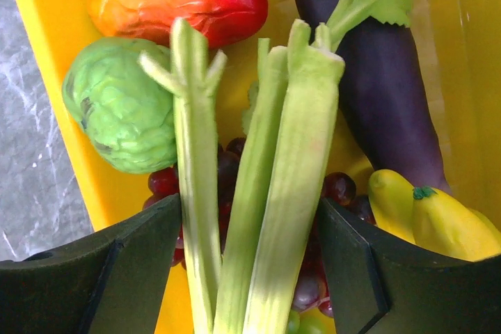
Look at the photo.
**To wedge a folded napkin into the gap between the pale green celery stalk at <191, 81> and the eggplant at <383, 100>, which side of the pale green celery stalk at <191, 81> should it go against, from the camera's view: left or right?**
right

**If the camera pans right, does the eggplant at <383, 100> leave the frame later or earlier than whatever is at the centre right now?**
later

